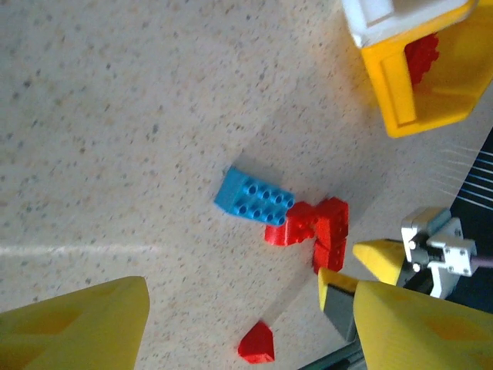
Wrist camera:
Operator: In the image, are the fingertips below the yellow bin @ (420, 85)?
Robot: Yes.
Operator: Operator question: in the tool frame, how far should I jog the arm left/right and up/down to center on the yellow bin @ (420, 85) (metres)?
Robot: Aligning the claw with the yellow bin @ (420, 85) in the gripper's own frame takes 0.170 metres right and 0.026 metres up.
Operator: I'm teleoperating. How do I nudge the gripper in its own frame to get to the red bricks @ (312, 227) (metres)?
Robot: The hand-frame displacement from the fingertips to the red bricks @ (312, 227) is 0.059 metres right, 0.096 metres down and 0.173 metres forward.
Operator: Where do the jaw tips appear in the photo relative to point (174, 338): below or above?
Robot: The jaw tips appear above point (174, 338) in the photo.
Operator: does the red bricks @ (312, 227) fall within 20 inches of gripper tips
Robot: Yes
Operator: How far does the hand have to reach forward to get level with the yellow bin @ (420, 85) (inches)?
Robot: Projected onto the approach axis, the distance from the fingertips to the yellow bin @ (420, 85) comes to 9.8 inches.
